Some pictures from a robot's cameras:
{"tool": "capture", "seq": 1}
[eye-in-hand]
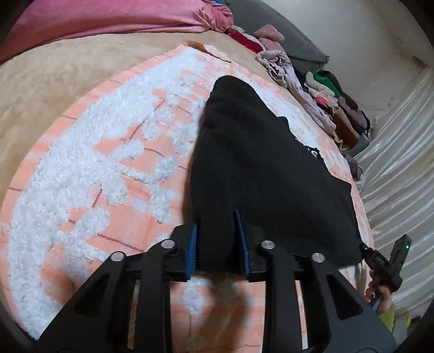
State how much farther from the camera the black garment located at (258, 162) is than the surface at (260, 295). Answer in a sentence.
The black garment located at (258, 162) is farther by 4.3 centimetres.

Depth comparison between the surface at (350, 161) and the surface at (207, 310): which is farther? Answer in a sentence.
The surface at (350, 161) is farther.

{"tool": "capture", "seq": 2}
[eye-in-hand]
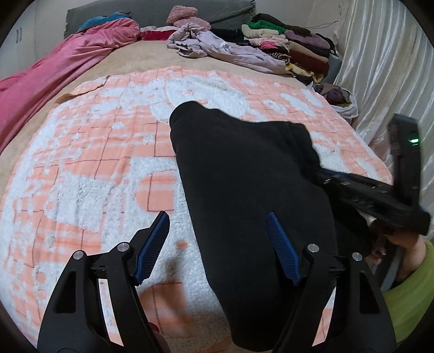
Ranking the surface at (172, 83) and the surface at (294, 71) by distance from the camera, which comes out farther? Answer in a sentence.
The surface at (294, 71) is the farther one.

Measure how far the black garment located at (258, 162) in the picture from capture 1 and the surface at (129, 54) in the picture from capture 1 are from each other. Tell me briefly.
Estimated: 26.1 centimetres.

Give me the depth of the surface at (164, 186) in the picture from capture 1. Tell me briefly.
Around 12.0 centimetres.

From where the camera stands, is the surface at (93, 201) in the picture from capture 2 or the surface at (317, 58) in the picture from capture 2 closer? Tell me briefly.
Closer: the surface at (93, 201) in the picture from capture 2

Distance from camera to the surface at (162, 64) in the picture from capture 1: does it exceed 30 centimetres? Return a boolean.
false

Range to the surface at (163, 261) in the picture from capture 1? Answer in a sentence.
I'd estimate 6.5 centimetres.

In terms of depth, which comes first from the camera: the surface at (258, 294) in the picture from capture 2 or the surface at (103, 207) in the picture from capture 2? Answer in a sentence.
It's the surface at (258, 294) in the picture from capture 2.

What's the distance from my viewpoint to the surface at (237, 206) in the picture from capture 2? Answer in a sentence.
I'd estimate 14.5 centimetres.

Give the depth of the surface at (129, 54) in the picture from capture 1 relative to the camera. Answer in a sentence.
It's about 19.3 centimetres away.

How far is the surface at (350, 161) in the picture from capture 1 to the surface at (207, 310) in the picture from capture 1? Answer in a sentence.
I'd say 192.3 centimetres.

